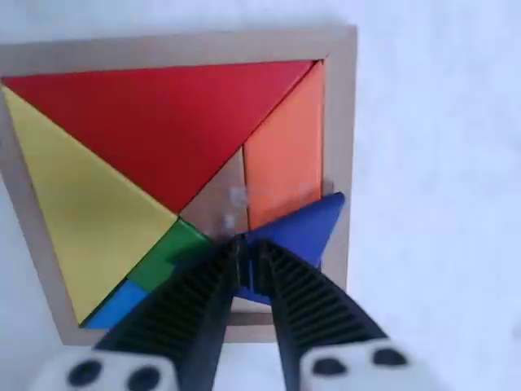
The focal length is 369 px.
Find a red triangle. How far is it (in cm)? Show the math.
Location: (172, 115)
Edge pixels: (159, 68), (167, 206)
Size in the image = sqrt((167 - 159)**2 + (206 - 68)**2) = 138 px
Physical size ~ 4.8 cm
Distance = focal length * physical size / size in the image = 369 * 4.8 / 138 = 12.8 cm
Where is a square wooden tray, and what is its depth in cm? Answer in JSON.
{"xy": [340, 121], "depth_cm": 12.4}
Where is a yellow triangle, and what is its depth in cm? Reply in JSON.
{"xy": [81, 203], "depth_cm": 13.8}
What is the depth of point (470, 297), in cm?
15.9
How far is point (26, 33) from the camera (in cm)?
12.4
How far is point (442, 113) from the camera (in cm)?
12.7
